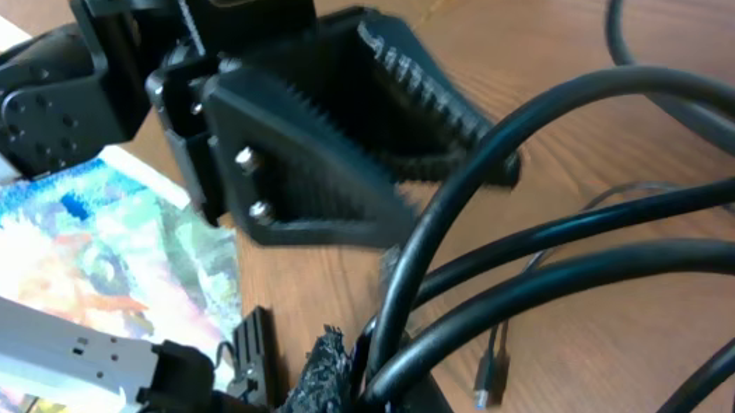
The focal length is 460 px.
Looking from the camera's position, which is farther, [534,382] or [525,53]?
[525,53]

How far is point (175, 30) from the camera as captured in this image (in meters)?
0.22

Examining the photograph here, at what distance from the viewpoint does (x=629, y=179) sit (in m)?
0.39

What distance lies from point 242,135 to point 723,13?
0.48 meters

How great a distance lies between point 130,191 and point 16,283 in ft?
1.05

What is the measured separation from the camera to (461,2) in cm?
82.4

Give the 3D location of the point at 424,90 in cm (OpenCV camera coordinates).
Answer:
(2.0, -4.0, 15.9)

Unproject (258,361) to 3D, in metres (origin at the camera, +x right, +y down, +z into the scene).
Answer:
(-0.136, 0.194, 0.561)

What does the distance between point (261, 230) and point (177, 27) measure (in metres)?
0.12

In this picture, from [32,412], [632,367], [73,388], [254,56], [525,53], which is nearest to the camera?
[254,56]

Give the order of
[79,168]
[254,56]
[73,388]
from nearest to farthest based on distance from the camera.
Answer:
[254,56] → [73,388] → [79,168]

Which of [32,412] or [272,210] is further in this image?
[32,412]

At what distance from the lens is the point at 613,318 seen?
0.33m

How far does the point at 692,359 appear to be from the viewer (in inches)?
11.16

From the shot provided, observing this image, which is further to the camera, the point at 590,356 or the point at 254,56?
the point at 590,356

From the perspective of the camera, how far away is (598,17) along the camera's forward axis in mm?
532

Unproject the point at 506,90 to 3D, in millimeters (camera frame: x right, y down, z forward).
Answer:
(173, -145, 575)

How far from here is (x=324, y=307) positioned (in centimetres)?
57.6

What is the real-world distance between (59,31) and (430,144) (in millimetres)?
207

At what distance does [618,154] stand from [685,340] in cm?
17.5

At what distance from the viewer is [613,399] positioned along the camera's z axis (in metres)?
0.30

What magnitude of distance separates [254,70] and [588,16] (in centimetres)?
53.4

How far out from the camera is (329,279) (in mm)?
606
